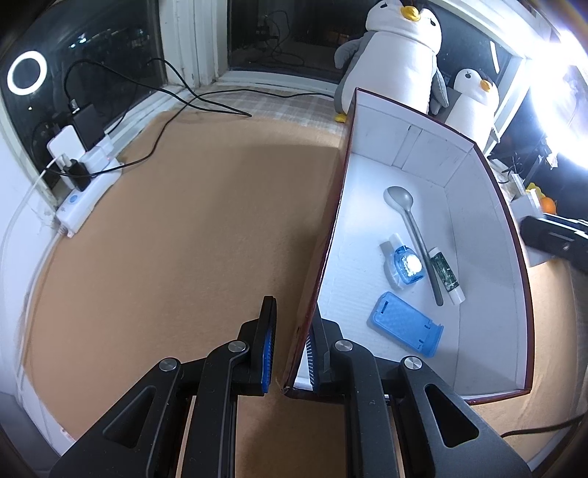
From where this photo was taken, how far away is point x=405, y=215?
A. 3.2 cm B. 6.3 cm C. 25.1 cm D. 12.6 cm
C. 25.1 cm
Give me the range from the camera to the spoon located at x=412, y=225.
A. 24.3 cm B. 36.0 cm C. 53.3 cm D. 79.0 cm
A. 24.3 cm
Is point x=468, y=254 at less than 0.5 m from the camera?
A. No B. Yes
B. Yes
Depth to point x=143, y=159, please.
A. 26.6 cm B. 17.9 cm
A. 26.6 cm
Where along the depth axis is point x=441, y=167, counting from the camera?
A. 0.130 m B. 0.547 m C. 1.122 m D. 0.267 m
D. 0.267 m
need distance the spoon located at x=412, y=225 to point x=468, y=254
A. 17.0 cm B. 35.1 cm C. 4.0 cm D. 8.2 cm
D. 8.2 cm
